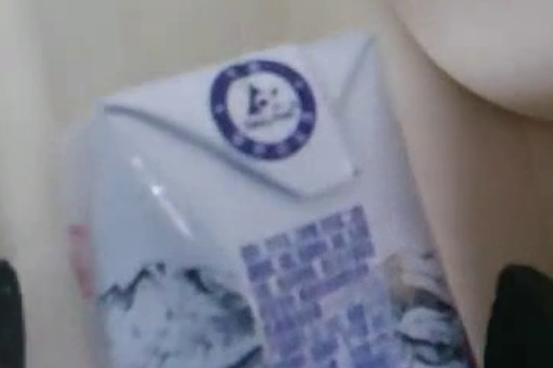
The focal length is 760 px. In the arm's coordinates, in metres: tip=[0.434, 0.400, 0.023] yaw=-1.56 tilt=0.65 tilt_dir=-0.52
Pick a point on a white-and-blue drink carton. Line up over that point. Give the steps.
White-and-blue drink carton: pixel (281, 286)
Where the gripper would land: (259, 315)
Gap right in the image ≈ -0.010 m (measured in the arm's xy plane; from this camera angle, the point appears right of the landing spot)
Gap up in the image ≈ 0.006 m
Image right, in the arm's axes = (cos(yaw), sin(yaw)) = (cos(-1.56), sin(-1.56)) = (0.011, -1.000)
Image up, in the arm's axes = (-sin(yaw), cos(yaw)) = (1.000, 0.011)
Move = gap right * image right + gap up * image up = -0.010 * (0.011, -1.000) + 0.006 * (1.000, 0.011) = (0.006, 0.010) m
Target = tip + move = (0.434, 0.400) + (0.006, 0.010) = (0.440, 0.410) m
Length of the move = sqrt(0.006^2 + 0.010^2) = 0.012 m
Already lined up (within 0.02 m)? 0.012 < 0.02, so yes
